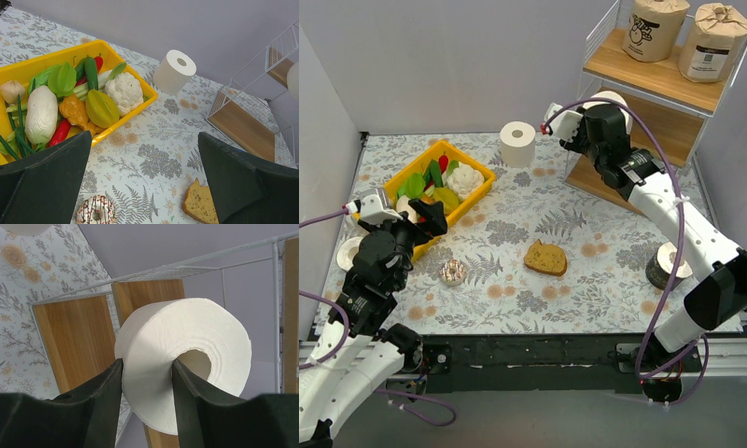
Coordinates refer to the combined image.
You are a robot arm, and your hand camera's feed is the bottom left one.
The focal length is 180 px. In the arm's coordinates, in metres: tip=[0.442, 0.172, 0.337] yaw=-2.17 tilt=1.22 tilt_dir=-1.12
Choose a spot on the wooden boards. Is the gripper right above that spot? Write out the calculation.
Wooden boards: at (75, 336)
Going straight down, the gripper lands at: (10, 355)
Offset right in the image: about 0.120 m
Offset up in the image: about 0.044 m
Image right, in the arm's axes = (cos(yaw), sin(yaw)) = (cos(-2.17), sin(-2.17)) = (-0.564, -0.826)
Image up, in the arm's axes = (-sin(yaw), cos(yaw)) = (0.826, -0.564)
Move = offset right * image right + offset up * image up = 0.120 * (-0.564, -0.826) + 0.044 * (0.826, -0.564) = (-0.031, -0.124) m
New position = tip + move = (0.442, 0.172) + (-0.031, -0.124) = (0.411, 0.048) m
Distance to move = sqrt((-0.031)^2 + (-0.124)^2) = 0.128 m
Lined up (within 0.02 m)? 0.128 >= 0.02, so no
